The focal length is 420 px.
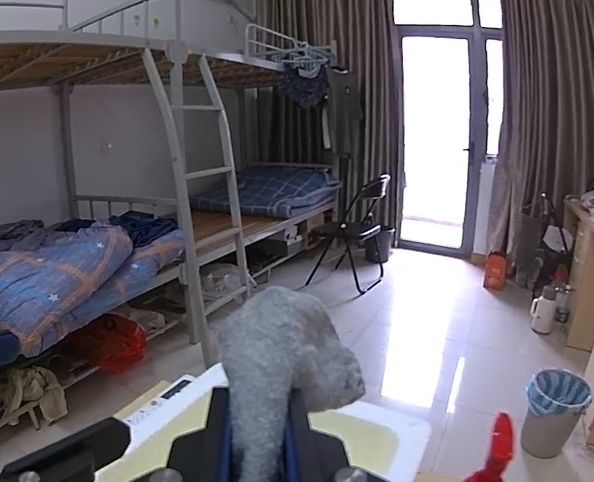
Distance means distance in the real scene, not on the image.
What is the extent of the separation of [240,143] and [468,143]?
204.6 cm

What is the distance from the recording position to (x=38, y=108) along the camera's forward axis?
6.514 ft

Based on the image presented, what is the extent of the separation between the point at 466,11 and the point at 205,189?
2.739 meters

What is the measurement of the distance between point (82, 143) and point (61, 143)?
172 millimetres

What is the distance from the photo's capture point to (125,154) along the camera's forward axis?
2.655 m

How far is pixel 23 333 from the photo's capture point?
3.419 ft

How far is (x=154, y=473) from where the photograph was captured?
0.070 meters

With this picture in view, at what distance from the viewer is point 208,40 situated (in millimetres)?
3205

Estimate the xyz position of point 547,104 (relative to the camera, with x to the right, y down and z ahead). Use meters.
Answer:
(1.949, -1.106, 2.659)

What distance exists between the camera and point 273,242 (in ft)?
9.927

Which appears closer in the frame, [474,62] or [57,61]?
[57,61]

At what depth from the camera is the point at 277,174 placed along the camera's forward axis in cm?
344.1

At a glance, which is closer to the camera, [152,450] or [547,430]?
[152,450]

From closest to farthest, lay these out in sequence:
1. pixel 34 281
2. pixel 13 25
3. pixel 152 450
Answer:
pixel 152 450 → pixel 34 281 → pixel 13 25

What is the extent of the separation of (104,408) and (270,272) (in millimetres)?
1727

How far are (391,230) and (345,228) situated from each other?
699 mm

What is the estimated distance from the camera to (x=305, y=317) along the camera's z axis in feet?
0.417

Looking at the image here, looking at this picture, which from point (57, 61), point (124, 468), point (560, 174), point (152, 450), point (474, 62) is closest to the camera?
point (124, 468)

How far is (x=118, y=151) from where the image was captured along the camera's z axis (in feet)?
8.513

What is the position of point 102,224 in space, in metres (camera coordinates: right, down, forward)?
(-0.798, -0.083, 1.584)

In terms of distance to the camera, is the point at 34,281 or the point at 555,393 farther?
the point at 555,393

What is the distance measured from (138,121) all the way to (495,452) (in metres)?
2.976

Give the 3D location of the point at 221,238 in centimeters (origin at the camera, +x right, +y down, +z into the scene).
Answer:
(-35.0, -1.5, 191.4)
